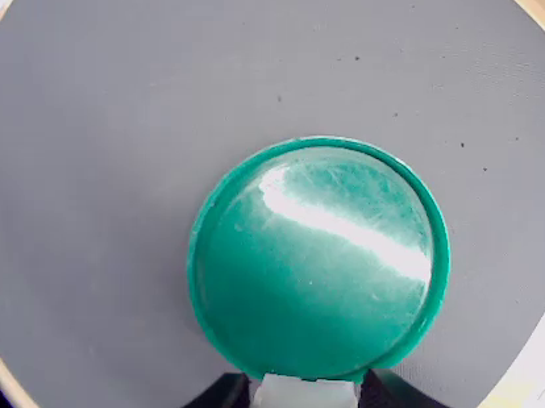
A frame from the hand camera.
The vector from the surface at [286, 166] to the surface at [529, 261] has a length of 0.11 meters.
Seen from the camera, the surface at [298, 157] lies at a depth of 0.12 meters.
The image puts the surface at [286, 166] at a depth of 0.12 meters.
